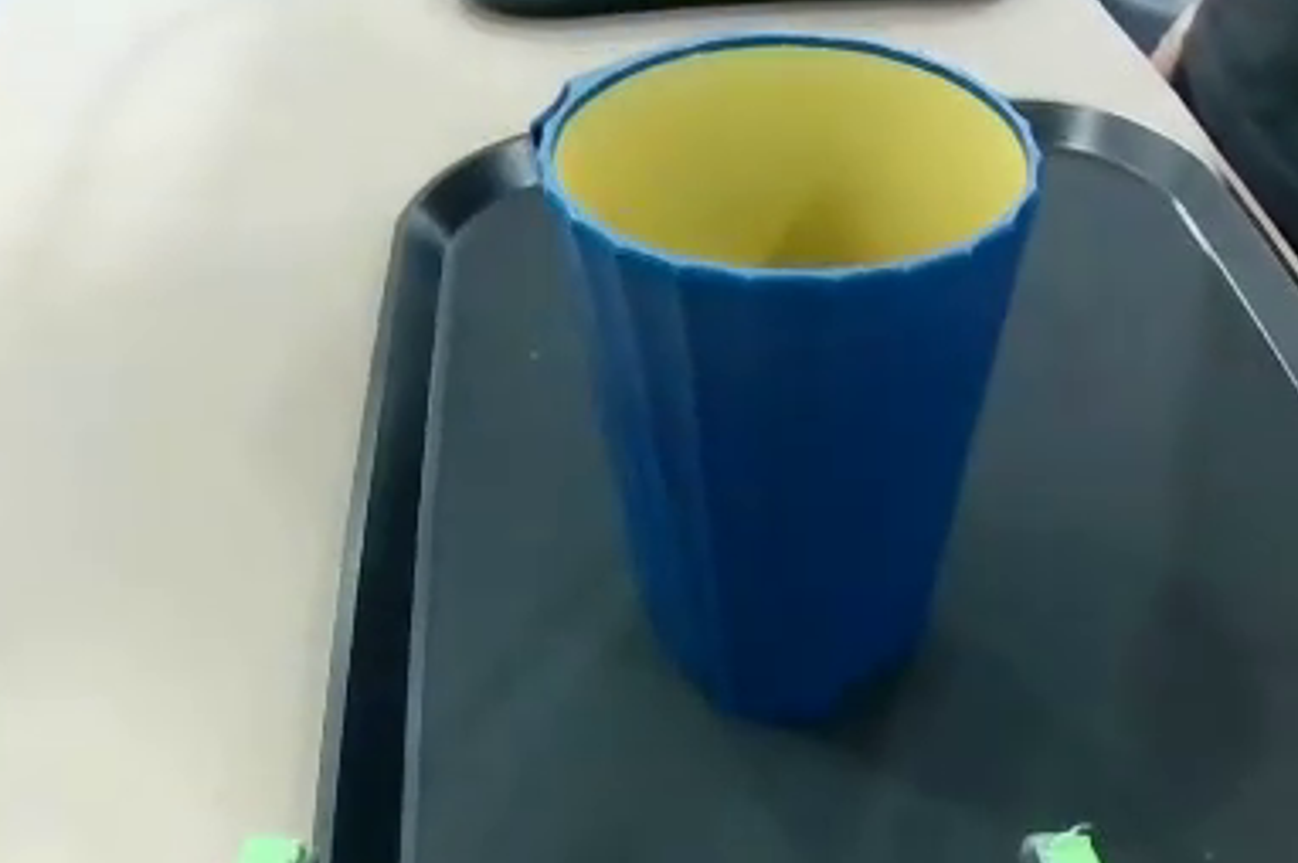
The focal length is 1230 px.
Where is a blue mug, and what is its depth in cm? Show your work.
Location: (796, 215)
Edges: (758, 34), (905, 655)
Size in the image = √((905 - 758)² + (655 - 34)²) = 638 px
Physical size ≈ 13.1 cm
Depth = focal length × physical size / size in the image = 1230 × 13.1 / 638 = 25.3 cm
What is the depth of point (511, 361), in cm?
33.6
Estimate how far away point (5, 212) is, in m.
0.43
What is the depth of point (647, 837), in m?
0.24
